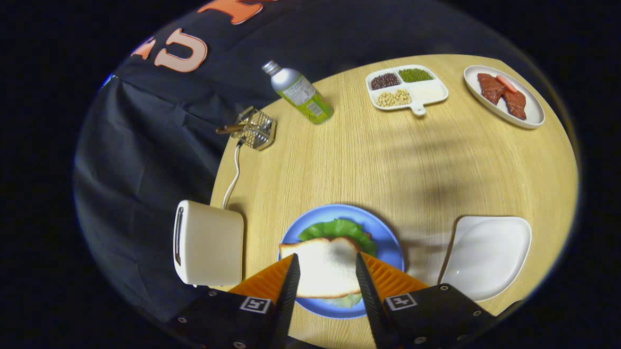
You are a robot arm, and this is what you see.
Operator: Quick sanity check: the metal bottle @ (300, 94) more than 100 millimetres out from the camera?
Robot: yes
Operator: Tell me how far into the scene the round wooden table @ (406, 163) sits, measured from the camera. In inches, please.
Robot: 9.2 inches
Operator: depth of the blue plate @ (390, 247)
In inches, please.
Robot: 7.1 inches
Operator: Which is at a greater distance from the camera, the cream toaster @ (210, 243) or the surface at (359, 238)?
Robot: the cream toaster @ (210, 243)
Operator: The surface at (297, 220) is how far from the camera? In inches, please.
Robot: 10.8 inches
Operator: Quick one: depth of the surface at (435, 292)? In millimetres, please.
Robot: 51 millimetres
